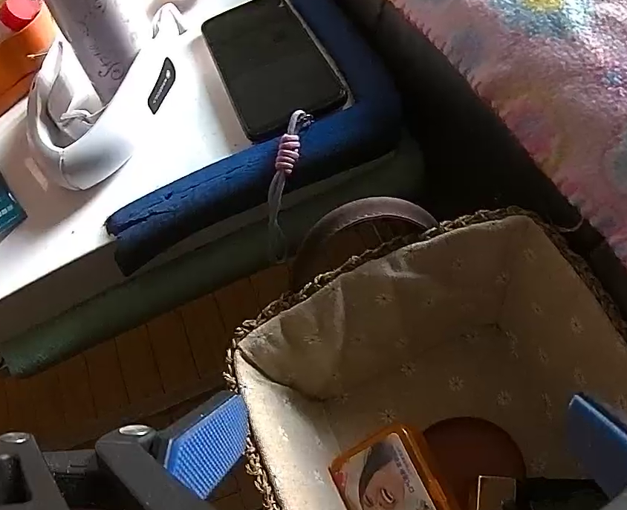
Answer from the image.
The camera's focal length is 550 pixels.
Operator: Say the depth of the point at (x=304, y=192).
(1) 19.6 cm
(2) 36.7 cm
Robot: 2
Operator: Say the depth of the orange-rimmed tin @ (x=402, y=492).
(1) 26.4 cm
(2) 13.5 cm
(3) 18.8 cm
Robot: 1
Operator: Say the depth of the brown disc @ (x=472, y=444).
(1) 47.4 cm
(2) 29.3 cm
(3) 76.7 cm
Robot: 2
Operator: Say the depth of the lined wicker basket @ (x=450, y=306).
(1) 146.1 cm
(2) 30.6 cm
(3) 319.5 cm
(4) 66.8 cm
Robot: 2
